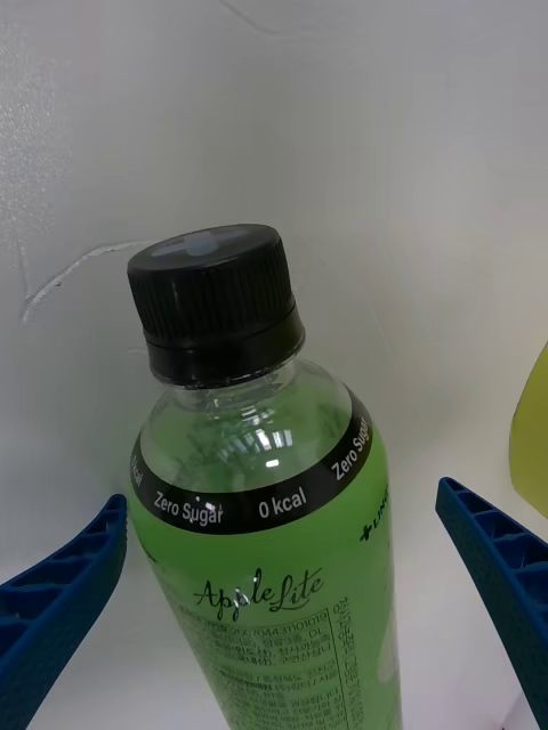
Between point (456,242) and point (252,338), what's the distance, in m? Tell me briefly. Measured in 3D, the distance from point (456,242) to point (252,338) is 0.102 m.
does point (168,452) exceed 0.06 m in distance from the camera Yes
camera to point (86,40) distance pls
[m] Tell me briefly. The estimated depth of point (86,40) from the camera is 0.091 m.
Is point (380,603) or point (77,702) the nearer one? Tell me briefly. Between point (380,603) and point (77,702), the one more in the foreground is point (380,603).
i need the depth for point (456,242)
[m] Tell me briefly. Point (456,242) has a depth from the camera of 0.150 m.
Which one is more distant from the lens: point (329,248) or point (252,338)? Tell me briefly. When point (329,248) and point (252,338) are compared by camera distance, the farther is point (329,248).
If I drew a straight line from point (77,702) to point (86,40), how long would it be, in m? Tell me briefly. From point (77,702) to point (86,40) it is 0.210 m.
